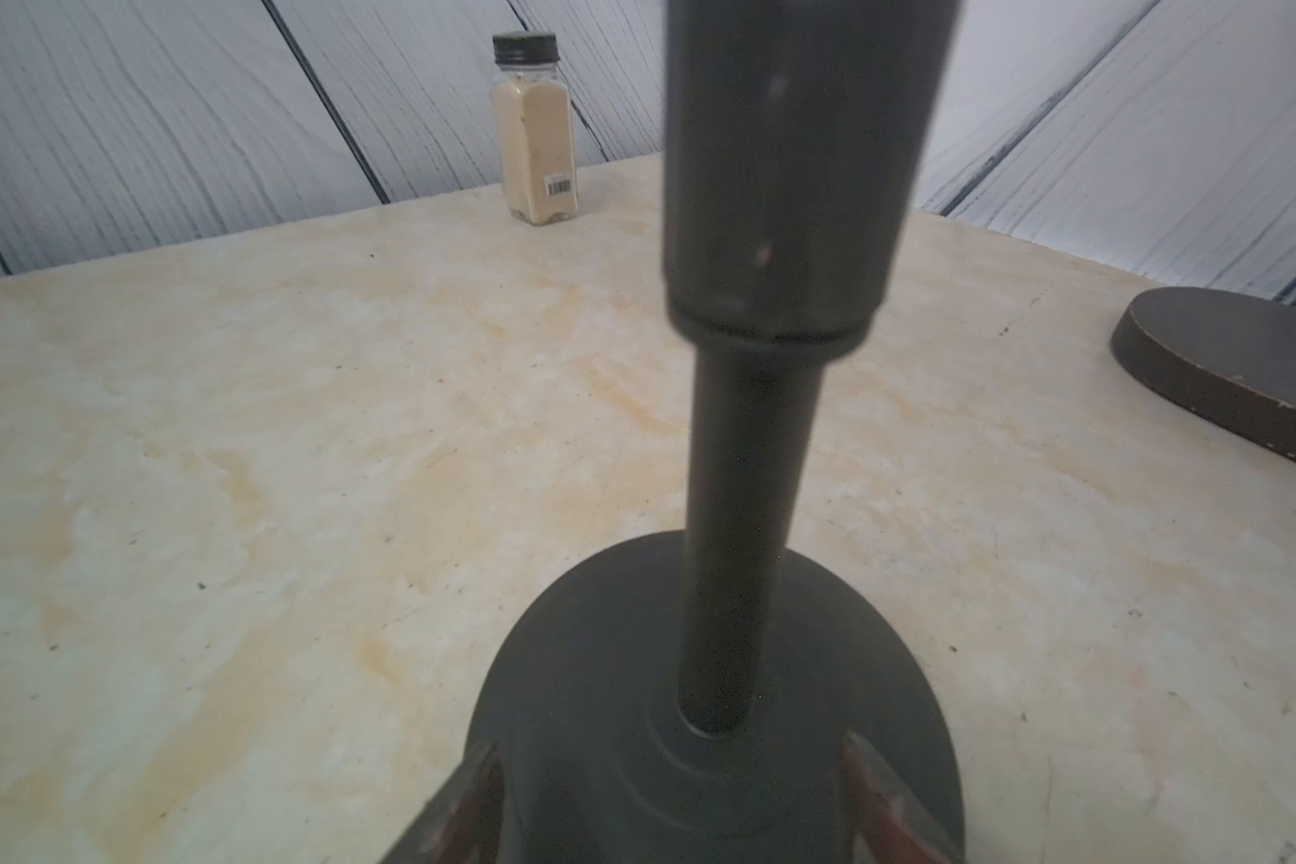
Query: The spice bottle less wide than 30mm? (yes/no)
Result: No.
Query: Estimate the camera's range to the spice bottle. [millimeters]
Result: 346
